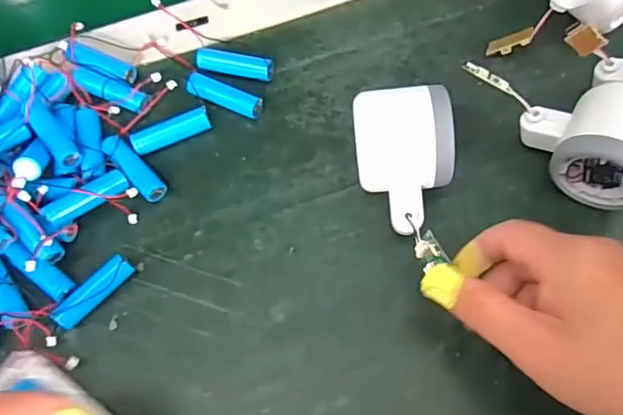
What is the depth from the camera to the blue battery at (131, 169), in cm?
34.4
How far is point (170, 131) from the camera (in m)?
0.345
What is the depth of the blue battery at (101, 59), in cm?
36.3
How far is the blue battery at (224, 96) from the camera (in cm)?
35.9
